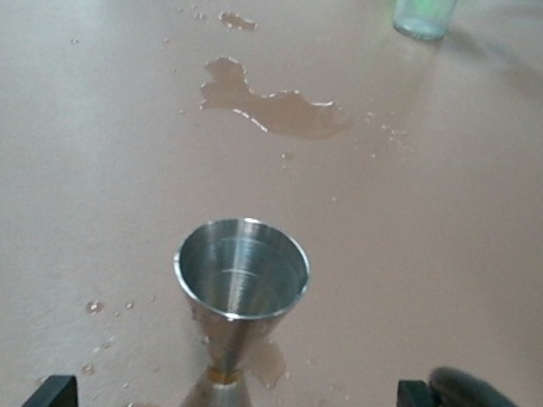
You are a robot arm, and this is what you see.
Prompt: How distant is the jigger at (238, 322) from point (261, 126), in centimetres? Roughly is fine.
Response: Around 32 centimeters.

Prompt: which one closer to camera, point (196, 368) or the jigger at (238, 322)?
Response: Pretty sure it's the jigger at (238, 322).

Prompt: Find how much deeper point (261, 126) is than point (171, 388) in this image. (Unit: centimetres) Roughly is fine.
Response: Approximately 20 centimeters.

